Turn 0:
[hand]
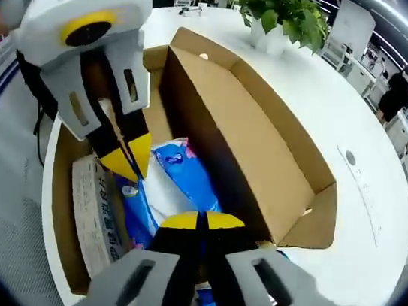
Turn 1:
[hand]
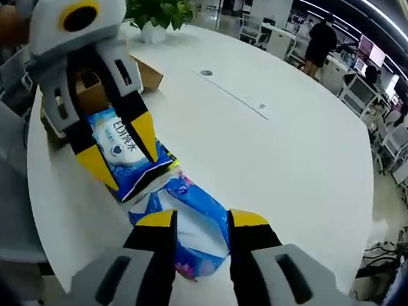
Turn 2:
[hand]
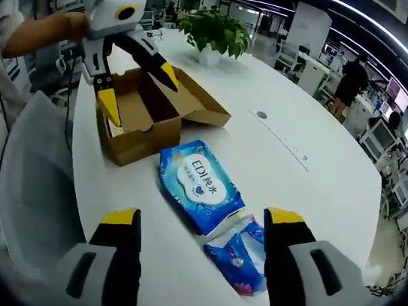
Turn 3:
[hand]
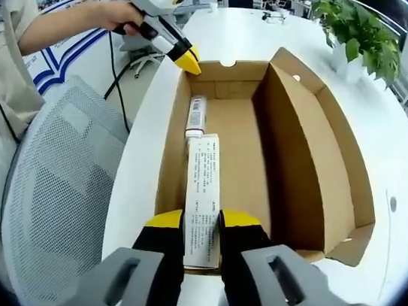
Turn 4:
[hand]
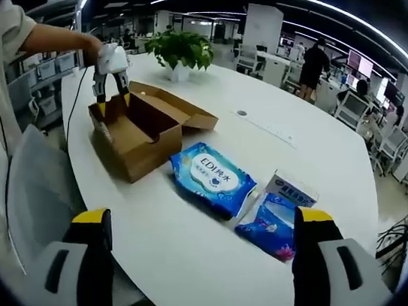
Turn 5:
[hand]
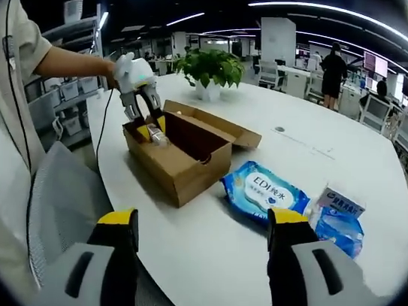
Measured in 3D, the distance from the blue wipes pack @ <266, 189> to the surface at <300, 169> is 0.168 metres.
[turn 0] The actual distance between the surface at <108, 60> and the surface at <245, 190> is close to 0.138 metres.
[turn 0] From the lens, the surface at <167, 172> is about 0.152 metres away.
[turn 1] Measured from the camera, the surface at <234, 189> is 0.256 metres away.
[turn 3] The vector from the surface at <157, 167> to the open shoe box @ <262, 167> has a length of 0.164 metres.
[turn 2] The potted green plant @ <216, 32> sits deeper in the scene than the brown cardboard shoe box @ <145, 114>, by 0.135 metres.
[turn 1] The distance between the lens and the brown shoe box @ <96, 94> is 0.251 metres.
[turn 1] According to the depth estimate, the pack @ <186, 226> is 0.160 metres from the camera.
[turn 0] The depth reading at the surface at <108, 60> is 0.082 metres.
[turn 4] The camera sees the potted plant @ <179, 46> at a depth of 0.642 metres.
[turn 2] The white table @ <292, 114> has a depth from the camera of 0.578 metres.
